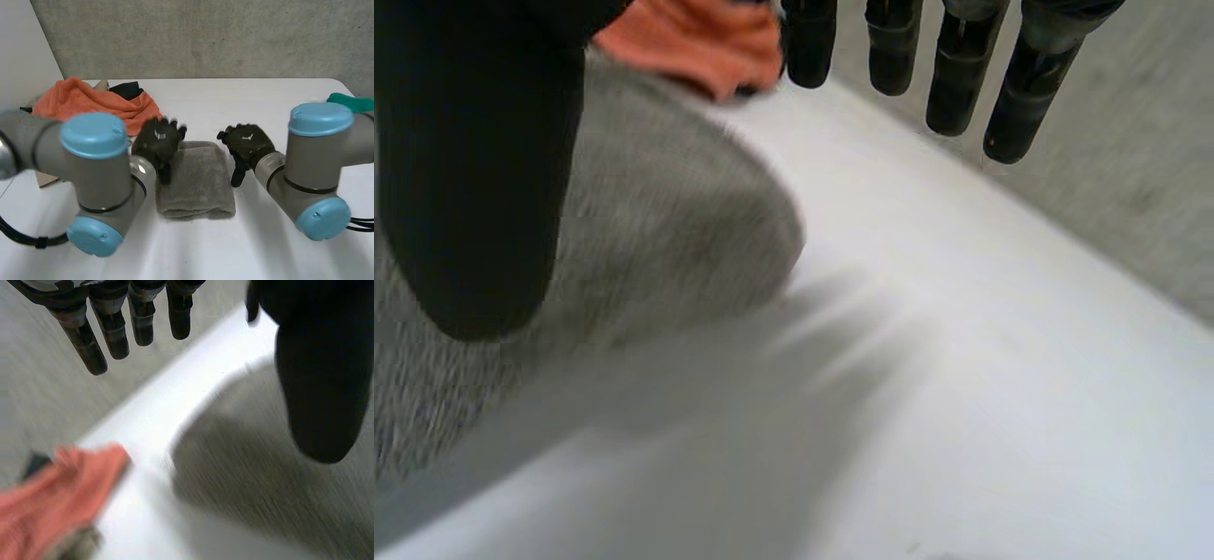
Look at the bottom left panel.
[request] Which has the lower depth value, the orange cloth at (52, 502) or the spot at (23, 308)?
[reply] orange cloth at (52, 502)
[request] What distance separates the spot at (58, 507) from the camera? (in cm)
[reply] 29.1
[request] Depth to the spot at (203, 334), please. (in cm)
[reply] 78.9
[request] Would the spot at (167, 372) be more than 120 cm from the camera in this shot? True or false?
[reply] false
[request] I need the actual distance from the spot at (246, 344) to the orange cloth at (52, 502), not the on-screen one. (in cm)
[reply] 45.7
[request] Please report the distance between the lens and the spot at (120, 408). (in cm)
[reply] 67.4
